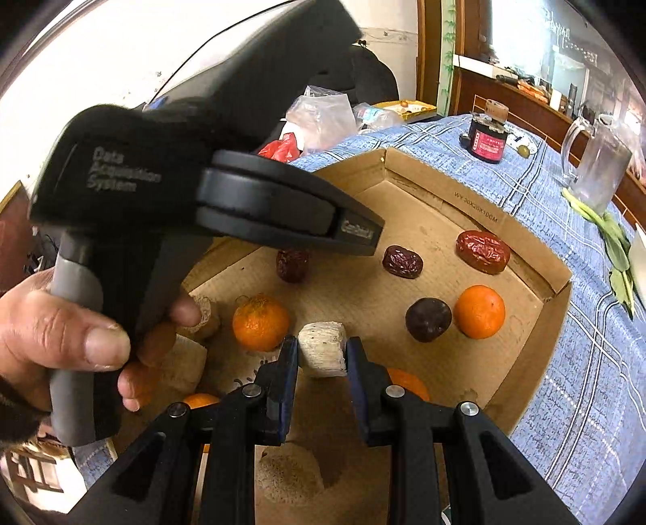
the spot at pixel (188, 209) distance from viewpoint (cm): 5
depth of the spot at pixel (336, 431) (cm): 11
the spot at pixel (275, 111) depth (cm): 5
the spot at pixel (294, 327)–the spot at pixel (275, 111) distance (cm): 12
